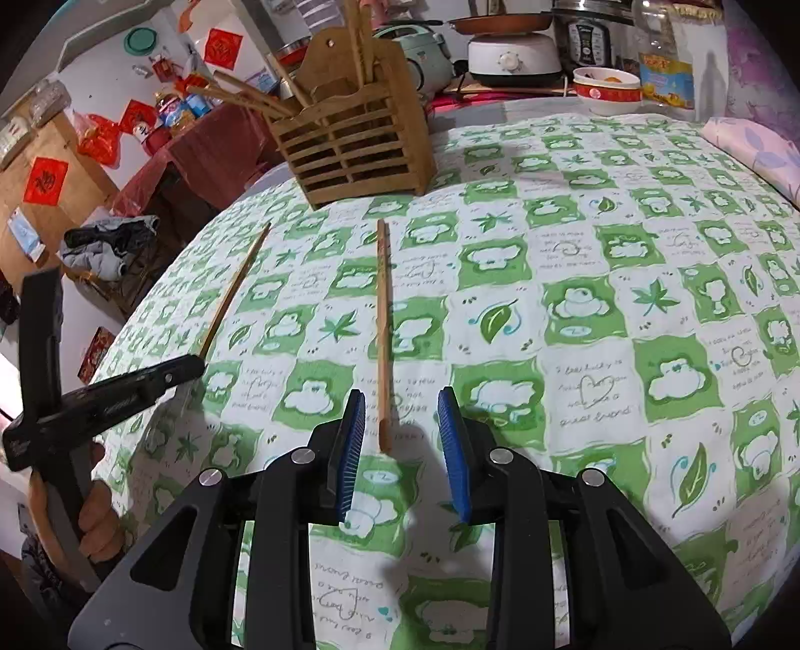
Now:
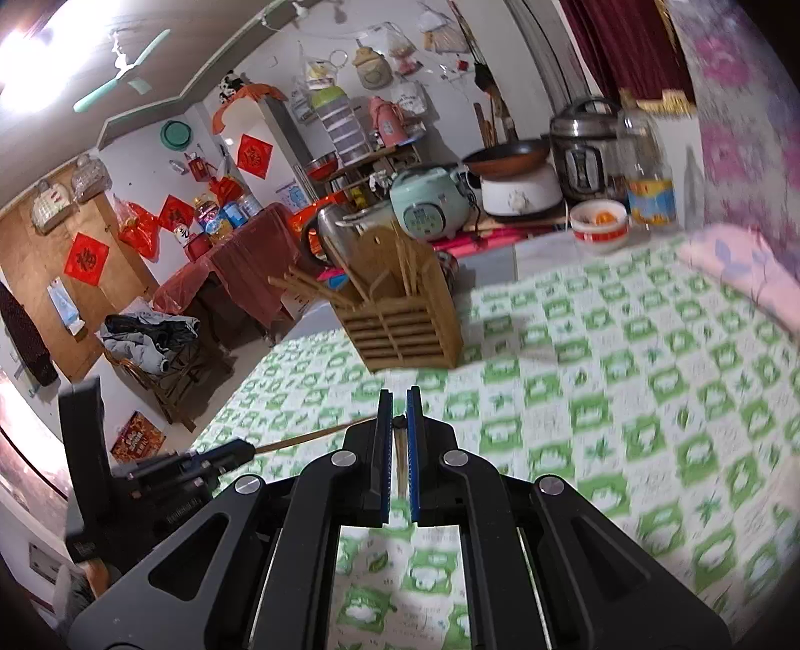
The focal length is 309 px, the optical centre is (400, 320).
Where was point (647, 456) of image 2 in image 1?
[723, 320]
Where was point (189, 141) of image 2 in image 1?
[154, 45]
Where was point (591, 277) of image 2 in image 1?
[601, 125]
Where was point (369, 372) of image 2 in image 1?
[312, 208]
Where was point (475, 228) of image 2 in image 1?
[458, 90]
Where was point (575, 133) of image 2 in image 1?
[581, 8]
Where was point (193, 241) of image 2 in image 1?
[151, 135]
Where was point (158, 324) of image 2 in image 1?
[117, 228]
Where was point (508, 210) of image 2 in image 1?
[498, 71]
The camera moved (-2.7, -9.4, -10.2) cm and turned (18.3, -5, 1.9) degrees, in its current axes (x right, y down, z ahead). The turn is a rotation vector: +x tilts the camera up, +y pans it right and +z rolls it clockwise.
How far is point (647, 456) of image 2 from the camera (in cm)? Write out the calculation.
In image 1: (723, 320)
Lens distortion: too large to triangulate
Estimated depth ≈ 17.9 cm
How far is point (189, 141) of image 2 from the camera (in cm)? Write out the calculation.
In image 1: (154, 45)
Lens distortion: too large to triangulate
Estimated depth ≈ 209.5 cm
